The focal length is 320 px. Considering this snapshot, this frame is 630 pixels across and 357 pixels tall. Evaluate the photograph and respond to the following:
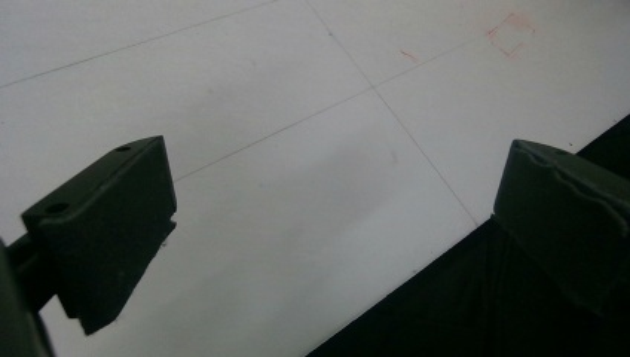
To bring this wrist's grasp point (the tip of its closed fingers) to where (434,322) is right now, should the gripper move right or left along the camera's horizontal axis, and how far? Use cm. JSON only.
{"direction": "right", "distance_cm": 5.6}

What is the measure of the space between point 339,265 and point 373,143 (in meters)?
0.08

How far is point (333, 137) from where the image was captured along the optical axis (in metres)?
0.19

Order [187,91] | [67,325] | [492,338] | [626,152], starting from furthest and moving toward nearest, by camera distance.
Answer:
1. [626,152]
2. [187,91]
3. [492,338]
4. [67,325]

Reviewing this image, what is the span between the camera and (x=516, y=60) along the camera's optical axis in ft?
0.80

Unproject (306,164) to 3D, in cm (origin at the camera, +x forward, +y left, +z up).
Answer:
(18.5, 0.5, 0.8)

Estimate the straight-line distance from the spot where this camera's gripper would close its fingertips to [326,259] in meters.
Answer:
0.07

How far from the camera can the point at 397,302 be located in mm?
163

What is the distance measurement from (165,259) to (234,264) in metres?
0.03

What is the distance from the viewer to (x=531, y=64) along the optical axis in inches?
9.66

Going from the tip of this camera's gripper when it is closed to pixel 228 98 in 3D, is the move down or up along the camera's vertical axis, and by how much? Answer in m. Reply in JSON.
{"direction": "up", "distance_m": 0.043}

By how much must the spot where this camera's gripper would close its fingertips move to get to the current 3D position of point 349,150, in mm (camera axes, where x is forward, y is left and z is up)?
(85, -16, 12)

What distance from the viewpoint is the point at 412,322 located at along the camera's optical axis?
161mm

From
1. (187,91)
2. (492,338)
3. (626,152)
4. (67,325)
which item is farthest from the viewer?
(626,152)

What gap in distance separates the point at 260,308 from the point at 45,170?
0.13 metres

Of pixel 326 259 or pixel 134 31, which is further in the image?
pixel 134 31

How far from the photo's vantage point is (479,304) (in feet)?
0.56

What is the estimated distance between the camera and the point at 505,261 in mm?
181

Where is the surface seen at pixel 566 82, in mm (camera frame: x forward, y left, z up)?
(245, -193, 74)

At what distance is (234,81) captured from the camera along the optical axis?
0.20m

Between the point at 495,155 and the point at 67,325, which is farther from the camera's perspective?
the point at 495,155

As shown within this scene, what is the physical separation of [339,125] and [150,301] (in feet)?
0.45

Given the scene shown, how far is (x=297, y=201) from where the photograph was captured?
175 millimetres

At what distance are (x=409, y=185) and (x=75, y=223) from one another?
166mm

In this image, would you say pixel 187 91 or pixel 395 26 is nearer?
pixel 187 91

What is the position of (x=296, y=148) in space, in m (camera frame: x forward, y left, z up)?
(0.188, 0.011, 0.018)

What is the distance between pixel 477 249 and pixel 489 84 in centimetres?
12.4
